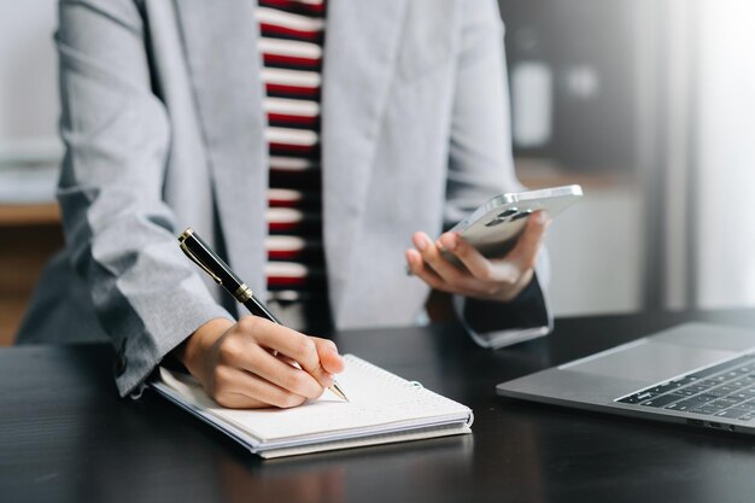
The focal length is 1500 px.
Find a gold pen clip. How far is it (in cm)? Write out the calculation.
Location: (194, 257)
Edges: (181, 234), (218, 284)
Apparent size = sqrt((218 - 181)^2 + (284 - 234)^2) = 62 px
Actual size: about 3.8 cm
Depth = focal length * actual size / apparent size = 1500 * 3.8 / 62 = 91.9 cm
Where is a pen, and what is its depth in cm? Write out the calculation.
Location: (229, 281)
Edges: (181, 234), (347, 398)
Apparent size = sqrt((347 - 181)^2 + (398 - 234)^2) = 233 px
Actual size: about 14.5 cm
Depth = focal length * actual size / apparent size = 1500 * 14.5 / 233 = 93.3 cm
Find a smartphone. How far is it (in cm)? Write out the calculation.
Location: (510, 218)
Edges: (442, 251), (579, 186)
Apparent size = sqrt((579 - 442)^2 + (251 - 186)^2) = 152 px
Actual size: about 10.6 cm
Depth = focal length * actual size / apparent size = 1500 * 10.6 / 152 = 104.6 cm
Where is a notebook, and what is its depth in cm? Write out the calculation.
Location: (328, 413)
Edges: (154, 389), (473, 417)
Apparent size = sqrt((473 - 154)^2 + (417 - 389)^2) = 320 px
Actual size: about 18.4 cm
Depth = focal length * actual size / apparent size = 1500 * 18.4 / 320 = 86.2 cm
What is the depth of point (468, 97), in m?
1.412
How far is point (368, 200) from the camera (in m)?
1.346
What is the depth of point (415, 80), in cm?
135.2
